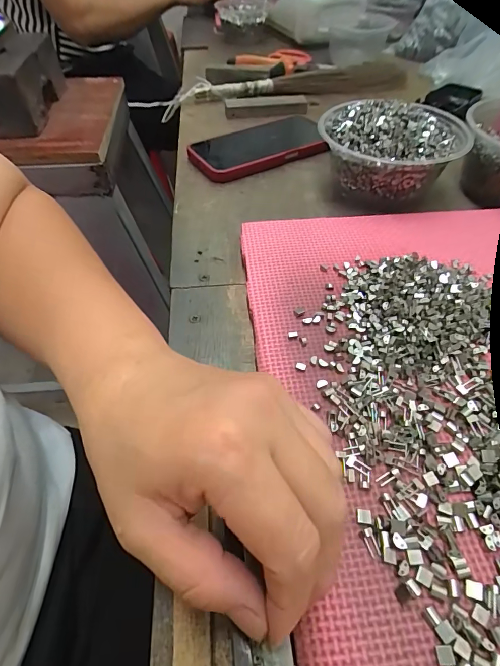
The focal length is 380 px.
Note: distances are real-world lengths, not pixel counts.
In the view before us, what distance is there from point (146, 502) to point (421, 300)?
0.211 meters

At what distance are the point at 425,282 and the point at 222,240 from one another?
0.574 feet

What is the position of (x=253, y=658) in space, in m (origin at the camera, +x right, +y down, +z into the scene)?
(0.001, 0.120, 0.140)

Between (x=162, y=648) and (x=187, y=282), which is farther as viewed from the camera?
(x=187, y=282)

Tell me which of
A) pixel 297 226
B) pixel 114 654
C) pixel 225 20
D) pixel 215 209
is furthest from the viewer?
pixel 225 20

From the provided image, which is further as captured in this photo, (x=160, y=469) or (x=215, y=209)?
(x=215, y=209)

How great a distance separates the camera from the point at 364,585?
168 mm

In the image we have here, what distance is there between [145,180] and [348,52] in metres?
0.471

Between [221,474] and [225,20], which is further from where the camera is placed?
[225,20]

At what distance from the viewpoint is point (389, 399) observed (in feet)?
0.732

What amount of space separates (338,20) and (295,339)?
78.6cm

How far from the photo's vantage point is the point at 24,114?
53.0cm

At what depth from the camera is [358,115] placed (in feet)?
1.171

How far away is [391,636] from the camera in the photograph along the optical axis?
157 mm

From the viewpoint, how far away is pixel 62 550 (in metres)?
0.269

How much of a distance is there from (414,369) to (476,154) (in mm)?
259

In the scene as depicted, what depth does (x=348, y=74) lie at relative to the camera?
23.02 inches

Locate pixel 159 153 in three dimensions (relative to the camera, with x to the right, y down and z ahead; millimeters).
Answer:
(-246, -486, 1033)

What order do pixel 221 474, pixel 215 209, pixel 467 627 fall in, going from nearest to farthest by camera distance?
1. pixel 221 474
2. pixel 467 627
3. pixel 215 209

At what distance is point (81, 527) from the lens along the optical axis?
0.277 metres

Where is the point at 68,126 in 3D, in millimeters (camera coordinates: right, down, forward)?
(-278, -316, 585)

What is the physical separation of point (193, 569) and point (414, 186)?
0.352 m

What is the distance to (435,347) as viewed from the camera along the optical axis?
244 millimetres
